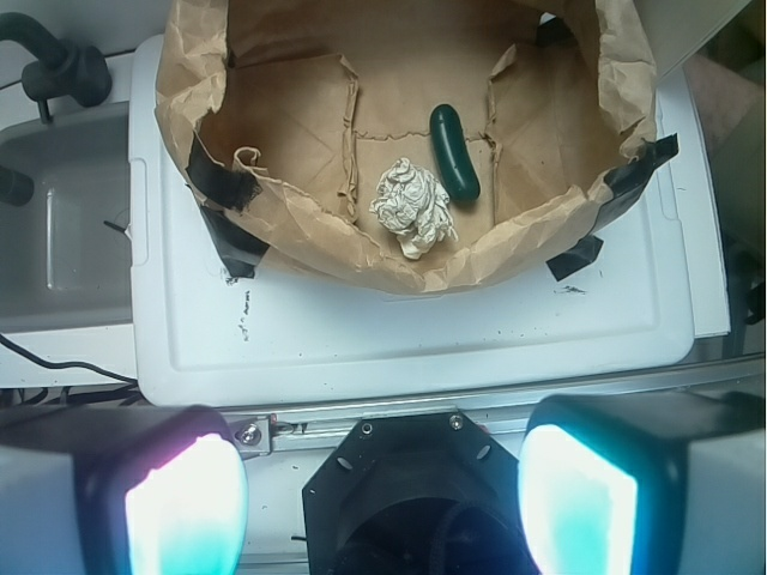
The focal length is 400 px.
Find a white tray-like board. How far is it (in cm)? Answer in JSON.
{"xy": [396, 340], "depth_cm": 27.9}
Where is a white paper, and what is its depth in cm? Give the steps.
Pixel: (414, 206)
Endpoints: (386, 171), (439, 241)
Span in pixels = sqrt((439 - 386)**2 + (241 - 171)**2) = 88 px
Real span ~ 5.6 cm
Distance from the camera = focal length * real span / span in pixels = 400 * 5.6 / 88 = 25.5 cm
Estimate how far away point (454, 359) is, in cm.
27.6
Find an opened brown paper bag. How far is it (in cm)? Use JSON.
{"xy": [300, 247], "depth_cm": 16.9}
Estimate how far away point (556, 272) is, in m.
0.277
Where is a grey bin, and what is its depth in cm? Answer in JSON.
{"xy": [60, 229], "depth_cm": 35.8}
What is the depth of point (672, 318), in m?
0.277
